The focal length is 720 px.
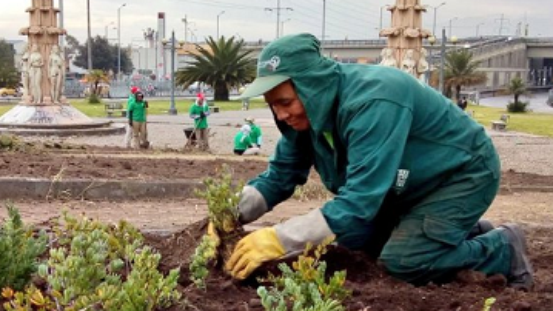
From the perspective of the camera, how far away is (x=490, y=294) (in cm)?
283

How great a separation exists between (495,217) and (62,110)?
16620 mm

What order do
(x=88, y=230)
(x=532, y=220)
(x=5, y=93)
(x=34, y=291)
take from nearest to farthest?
(x=34, y=291), (x=88, y=230), (x=532, y=220), (x=5, y=93)

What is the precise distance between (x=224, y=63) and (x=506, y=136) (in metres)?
23.1

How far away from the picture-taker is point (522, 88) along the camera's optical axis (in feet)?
155

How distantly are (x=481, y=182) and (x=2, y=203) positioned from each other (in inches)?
147

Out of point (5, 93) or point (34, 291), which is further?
point (5, 93)

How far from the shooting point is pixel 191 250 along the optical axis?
3.19 meters

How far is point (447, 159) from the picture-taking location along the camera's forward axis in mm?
2927

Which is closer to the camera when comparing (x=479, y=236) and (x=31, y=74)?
(x=479, y=236)

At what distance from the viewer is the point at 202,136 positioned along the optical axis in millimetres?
15677

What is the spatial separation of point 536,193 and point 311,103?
234 inches

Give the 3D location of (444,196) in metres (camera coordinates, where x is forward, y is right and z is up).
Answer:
(2.95, 0.67, -0.16)

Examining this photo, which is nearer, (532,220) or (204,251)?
(204,251)

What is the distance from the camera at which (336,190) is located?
3036 mm

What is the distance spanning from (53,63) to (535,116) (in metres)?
22.6

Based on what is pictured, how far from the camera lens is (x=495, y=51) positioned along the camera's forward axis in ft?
235

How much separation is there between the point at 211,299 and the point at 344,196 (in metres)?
0.60

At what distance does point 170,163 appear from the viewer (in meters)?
8.01

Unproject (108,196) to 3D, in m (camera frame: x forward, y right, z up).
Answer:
(5.93, -1.39, -0.34)

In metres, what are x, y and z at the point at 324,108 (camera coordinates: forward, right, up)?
(2.70, 0.18, 0.17)

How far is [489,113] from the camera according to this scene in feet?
118

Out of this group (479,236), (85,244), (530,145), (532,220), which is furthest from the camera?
(530,145)
